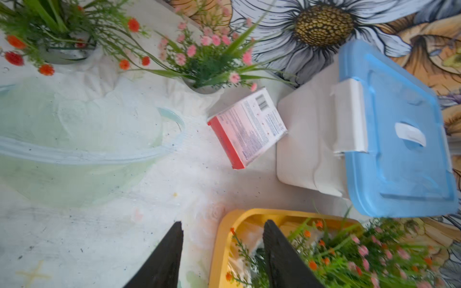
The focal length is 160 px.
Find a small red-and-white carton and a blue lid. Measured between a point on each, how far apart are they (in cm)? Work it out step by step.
Small red-and-white carton: pixel (248, 127), depth ≈ 30.3 cm
Blue lid: pixel (401, 179), depth ≈ 23.6 cm
Offset in the image plane ≈ 22.6 cm
Depth offset = 30.3 - 23.6 = 6.7 cm
Straight-line distance = sqrt(offset in the image plane^2 + depth offset^2) = sqrt(22.6^2 + 6.7^2) = 23.6 cm
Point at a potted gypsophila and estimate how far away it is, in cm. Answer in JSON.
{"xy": [372, 259], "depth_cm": 24.2}
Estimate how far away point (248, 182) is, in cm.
33.4
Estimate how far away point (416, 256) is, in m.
0.263
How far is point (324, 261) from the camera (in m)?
0.227
